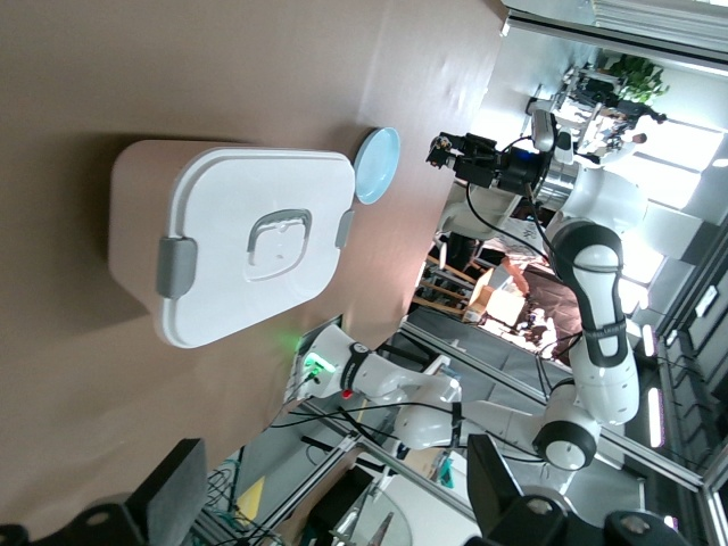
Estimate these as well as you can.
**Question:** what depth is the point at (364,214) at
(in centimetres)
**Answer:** 109.3 cm

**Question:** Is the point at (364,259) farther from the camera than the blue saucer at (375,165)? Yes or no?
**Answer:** Yes

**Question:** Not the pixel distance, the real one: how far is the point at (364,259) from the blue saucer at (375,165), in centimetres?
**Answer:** 28.2 cm

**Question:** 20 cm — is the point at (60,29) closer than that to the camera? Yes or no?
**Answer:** No

